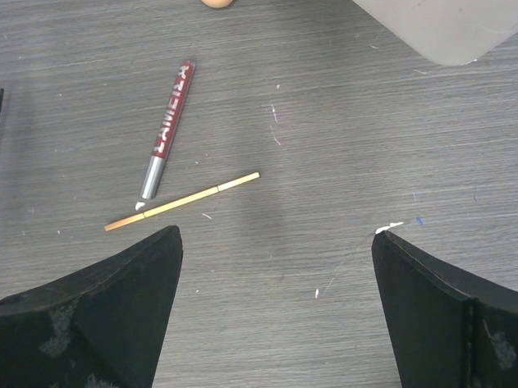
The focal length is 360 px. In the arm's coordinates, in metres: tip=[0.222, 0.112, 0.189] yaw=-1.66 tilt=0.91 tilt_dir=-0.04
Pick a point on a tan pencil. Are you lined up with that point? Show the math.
Tan pencil: pixel (181, 202)
Going straight down, the gripper lands at: (291, 222)
Offset right in the image ≈ -0.101 m
Offset up in the image ≈ 0.019 m
Image right, in the arm's axes = (cos(yaw), sin(yaw)) = (cos(-1.66), sin(-1.66)) = (-0.089, -0.996)
Image up, in the arm's axes = (-sin(yaw), cos(yaw)) = (0.996, -0.089)
Move = offset right × image right + offset up × image up = -0.101 × (-0.089, -0.996) + 0.019 × (0.996, -0.089) = (0.028, 0.099) m
Target = tip + move = (0.222, 0.112) + (0.028, 0.099) = (0.250, 0.211) m
Length of the move = √(0.028² + 0.099²) = 0.103 m
Lined up (within 0.02 m)? 0.103 ≥ 0.02, so no
